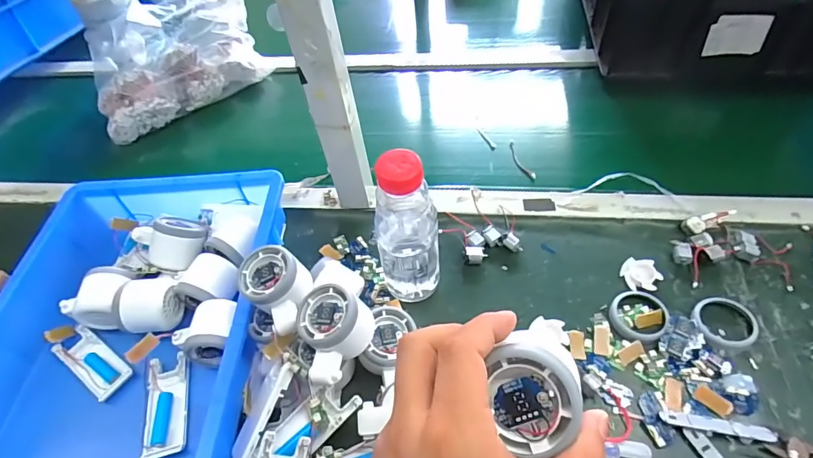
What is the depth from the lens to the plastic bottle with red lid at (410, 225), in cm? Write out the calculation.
Opposite edges: (402, 148), (408, 302)
Real size across the view: about 15.8 cm
Size in the image = sqrt((408 - 402)^2 + (302 - 148)^2) = 154 px
Focal length: about 460 px
Depth = focal length * real size / size in the image = 460 * 15.8 / 154 = 47.2 cm
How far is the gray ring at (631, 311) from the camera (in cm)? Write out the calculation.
Opposite edges: (608, 315), (669, 315)
Real size across the view: about 6.7 cm
Size in the image = 669 - 608 = 61 px
Depth = focal length * real size / size in the image = 460 * 6.7 / 61 = 50.5 cm
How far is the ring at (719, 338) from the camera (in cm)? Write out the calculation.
Opposite edges: (692, 321), (757, 321)
Real size across the view: about 6.8 cm
Size in the image = 757 - 692 = 65 px
Depth = focal length * real size / size in the image = 460 * 6.8 / 65 = 48.1 cm
